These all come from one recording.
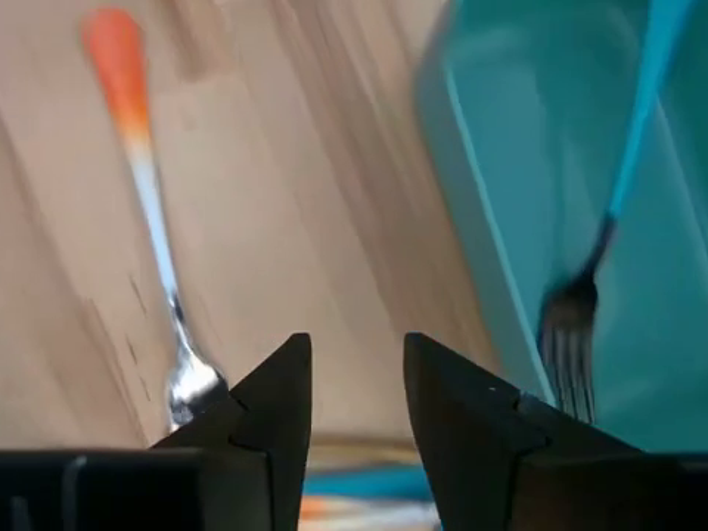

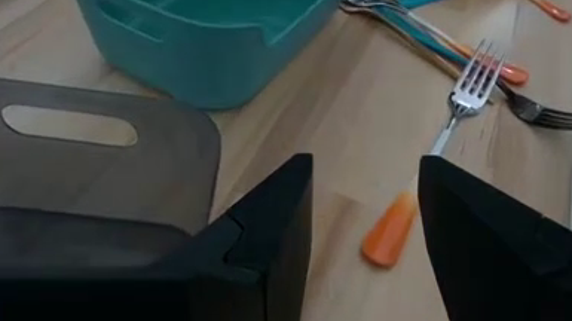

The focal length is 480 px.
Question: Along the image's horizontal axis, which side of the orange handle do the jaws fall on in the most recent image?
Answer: Left.

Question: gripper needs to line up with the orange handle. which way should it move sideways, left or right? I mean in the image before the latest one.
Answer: Left.

